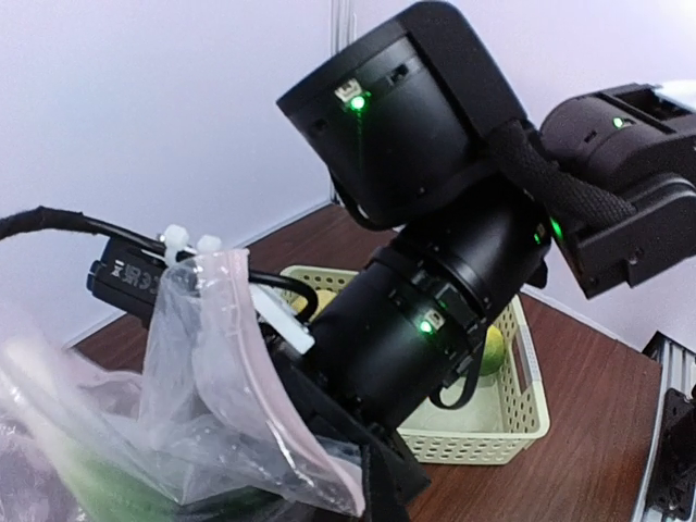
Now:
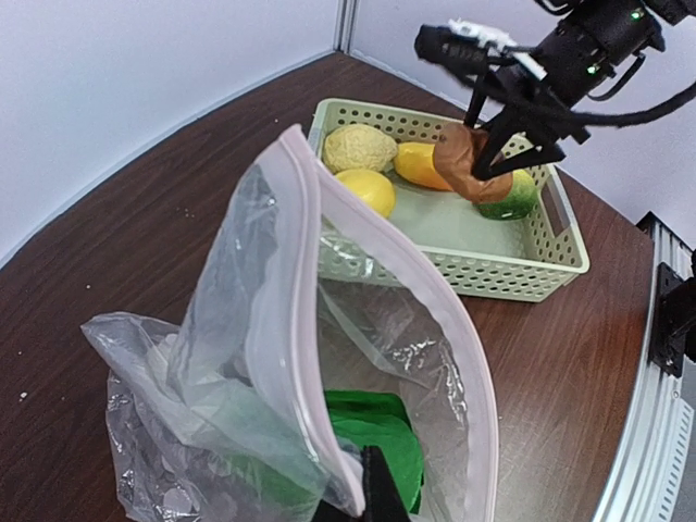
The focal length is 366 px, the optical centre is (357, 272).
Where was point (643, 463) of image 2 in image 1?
out of view
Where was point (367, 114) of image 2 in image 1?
[329, 280]
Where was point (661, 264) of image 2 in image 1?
[669, 391]
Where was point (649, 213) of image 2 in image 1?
[657, 333]
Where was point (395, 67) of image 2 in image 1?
hidden
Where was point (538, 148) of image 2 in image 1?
hidden
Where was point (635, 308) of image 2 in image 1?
[631, 450]
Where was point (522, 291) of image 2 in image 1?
[479, 457]
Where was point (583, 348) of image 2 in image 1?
[557, 508]
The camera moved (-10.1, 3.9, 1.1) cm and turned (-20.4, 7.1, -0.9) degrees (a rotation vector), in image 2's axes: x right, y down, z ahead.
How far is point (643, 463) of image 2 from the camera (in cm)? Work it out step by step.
Match in image 1: out of view, so can't triangulate
Depth ~ 29.2 cm
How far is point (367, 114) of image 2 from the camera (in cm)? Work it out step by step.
Match in image 1: (329, 280)
Lens distortion: too large to triangulate
Depth ~ 41.5 cm
